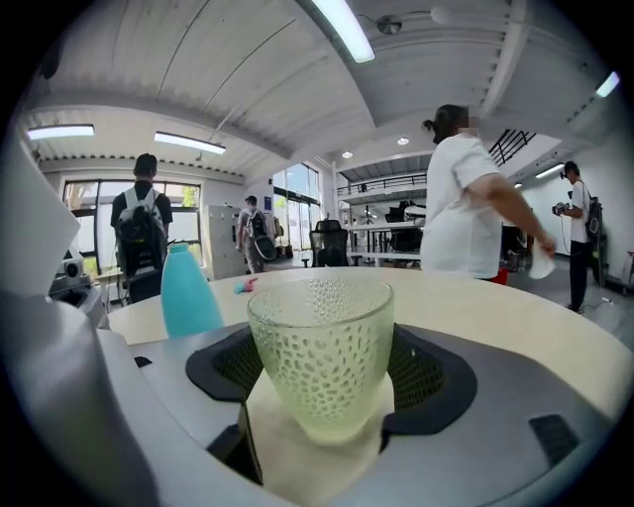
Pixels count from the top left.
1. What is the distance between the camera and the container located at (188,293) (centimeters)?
13.5cm
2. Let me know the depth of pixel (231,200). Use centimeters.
378.8cm
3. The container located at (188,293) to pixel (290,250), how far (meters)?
5.391m
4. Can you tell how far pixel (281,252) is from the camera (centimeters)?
514.1cm
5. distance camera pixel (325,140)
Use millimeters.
2499mm
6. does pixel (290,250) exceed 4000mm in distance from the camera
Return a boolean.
true
